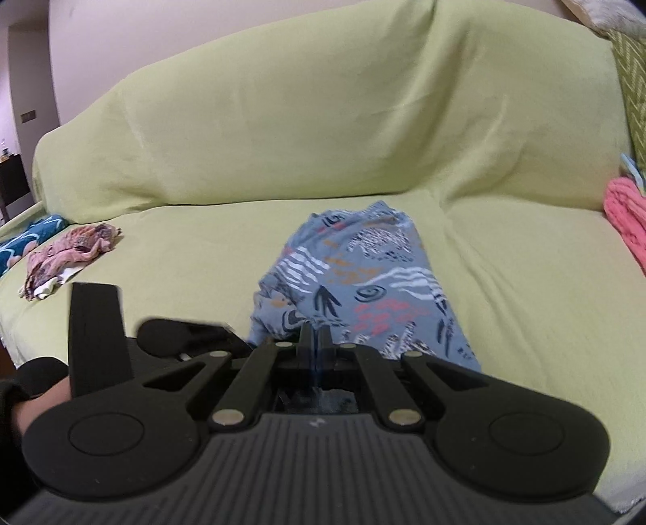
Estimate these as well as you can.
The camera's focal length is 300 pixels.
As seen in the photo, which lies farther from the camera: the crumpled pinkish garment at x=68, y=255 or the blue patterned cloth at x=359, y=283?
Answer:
The crumpled pinkish garment.
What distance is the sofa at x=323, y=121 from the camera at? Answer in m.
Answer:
Roughly 0.595 m.
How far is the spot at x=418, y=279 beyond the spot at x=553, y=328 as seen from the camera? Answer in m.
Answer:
Roughly 0.109 m.
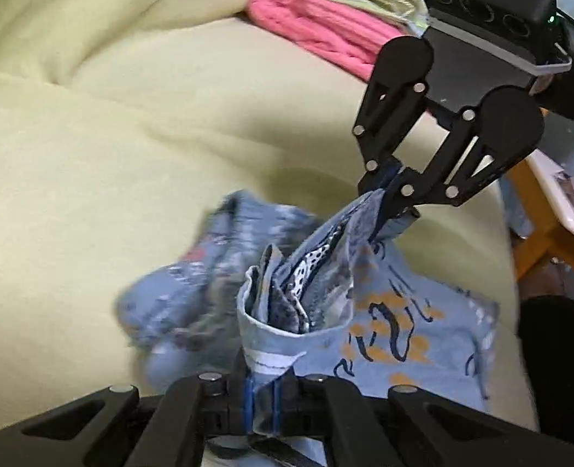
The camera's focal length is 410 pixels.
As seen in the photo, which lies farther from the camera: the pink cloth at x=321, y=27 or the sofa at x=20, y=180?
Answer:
The pink cloth.
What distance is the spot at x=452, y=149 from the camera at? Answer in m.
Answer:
Roughly 0.227 m.
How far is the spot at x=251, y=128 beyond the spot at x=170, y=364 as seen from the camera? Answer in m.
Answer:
Roughly 0.226 m.
